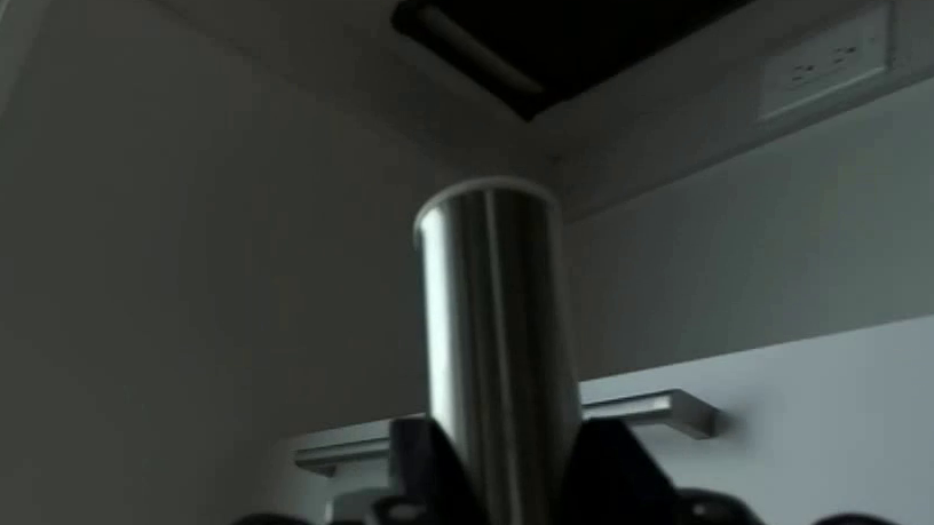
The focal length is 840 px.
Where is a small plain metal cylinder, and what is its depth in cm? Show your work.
Location: (488, 225)
Edges: (429, 392), (571, 375)
Span in the image = √((571 − 429)² + (392 − 375)²) = 143 px
Actual span ≈ 2.8 cm
Distance = focal length × actual span ÷ span in the image = 840 × 2.8 ÷ 143 = 16.4 cm
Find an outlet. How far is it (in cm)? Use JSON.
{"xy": [839, 57], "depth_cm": 79.6}
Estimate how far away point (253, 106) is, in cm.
89.6
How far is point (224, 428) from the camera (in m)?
0.81
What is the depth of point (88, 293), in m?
0.77
